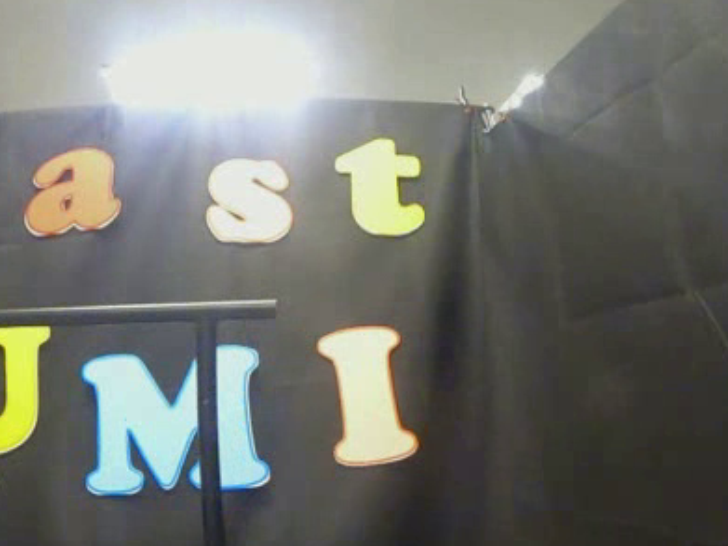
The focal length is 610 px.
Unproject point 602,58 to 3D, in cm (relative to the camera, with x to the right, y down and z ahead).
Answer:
(39.0, -40.6, 87.4)

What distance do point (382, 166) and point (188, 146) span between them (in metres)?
0.450

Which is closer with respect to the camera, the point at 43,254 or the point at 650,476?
the point at 650,476

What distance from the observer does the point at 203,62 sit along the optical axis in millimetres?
2894

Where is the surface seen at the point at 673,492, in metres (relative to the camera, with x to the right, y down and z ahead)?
(0.403, 0.308, 0.648)

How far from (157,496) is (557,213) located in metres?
0.936

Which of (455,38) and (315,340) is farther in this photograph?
(455,38)

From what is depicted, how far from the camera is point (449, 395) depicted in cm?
117.8

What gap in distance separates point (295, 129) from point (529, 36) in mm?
2036

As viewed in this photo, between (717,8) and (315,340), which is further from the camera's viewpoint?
(315,340)

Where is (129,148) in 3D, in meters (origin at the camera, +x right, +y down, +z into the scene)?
(-0.540, -0.340, 1.295)

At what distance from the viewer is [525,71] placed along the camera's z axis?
3.152 meters

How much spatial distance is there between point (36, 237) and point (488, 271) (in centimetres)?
99.3

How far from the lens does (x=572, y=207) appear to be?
38.32 inches

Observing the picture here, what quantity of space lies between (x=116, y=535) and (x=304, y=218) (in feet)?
2.716

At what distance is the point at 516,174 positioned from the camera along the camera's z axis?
1.184 metres

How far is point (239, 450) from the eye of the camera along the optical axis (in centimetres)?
105.6

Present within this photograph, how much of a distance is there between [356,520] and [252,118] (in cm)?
103.8

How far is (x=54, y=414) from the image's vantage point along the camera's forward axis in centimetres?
102.2

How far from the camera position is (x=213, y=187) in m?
1.282

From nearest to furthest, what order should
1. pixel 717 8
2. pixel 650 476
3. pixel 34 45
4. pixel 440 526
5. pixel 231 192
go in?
pixel 717 8
pixel 650 476
pixel 440 526
pixel 231 192
pixel 34 45

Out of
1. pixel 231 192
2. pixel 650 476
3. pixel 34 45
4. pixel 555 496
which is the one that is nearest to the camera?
pixel 650 476

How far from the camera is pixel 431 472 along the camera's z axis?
1121 millimetres
